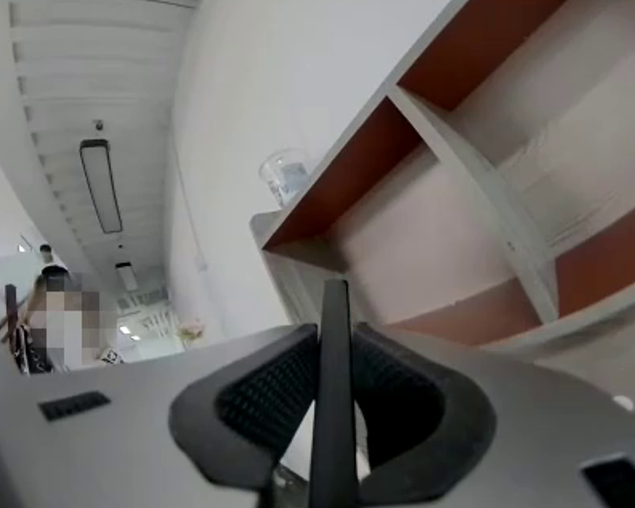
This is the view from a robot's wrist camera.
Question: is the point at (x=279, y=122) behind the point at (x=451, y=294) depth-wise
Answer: yes

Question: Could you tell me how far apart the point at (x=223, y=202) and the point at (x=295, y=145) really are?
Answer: 52.1 centimeters

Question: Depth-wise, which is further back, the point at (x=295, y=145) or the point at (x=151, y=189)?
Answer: the point at (x=151, y=189)

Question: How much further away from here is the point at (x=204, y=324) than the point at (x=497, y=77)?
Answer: 116.7 centimeters

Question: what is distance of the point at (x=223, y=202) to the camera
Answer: 88.9 centimeters

